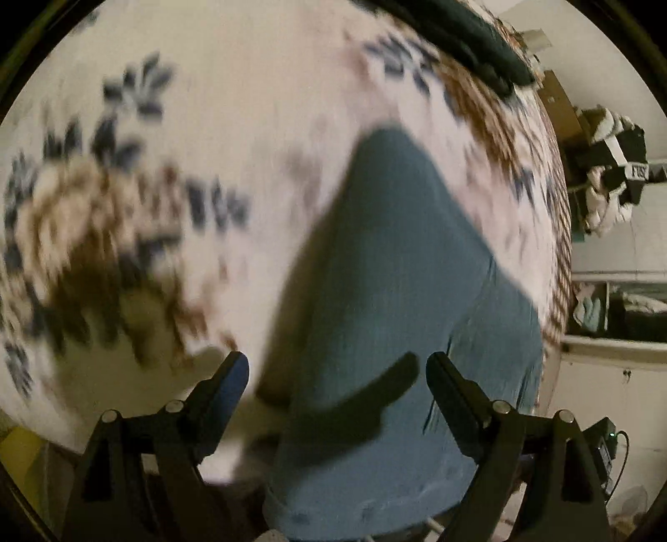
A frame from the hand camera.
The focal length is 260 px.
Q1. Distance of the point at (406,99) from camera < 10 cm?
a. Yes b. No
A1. b

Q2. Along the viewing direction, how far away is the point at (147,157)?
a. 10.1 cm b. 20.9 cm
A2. a

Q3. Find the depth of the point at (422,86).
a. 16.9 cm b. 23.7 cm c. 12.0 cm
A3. a

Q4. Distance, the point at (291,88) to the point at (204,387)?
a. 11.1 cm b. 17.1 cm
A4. b

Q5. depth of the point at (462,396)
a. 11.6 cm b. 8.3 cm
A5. b

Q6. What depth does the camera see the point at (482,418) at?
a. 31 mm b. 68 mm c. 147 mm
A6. b

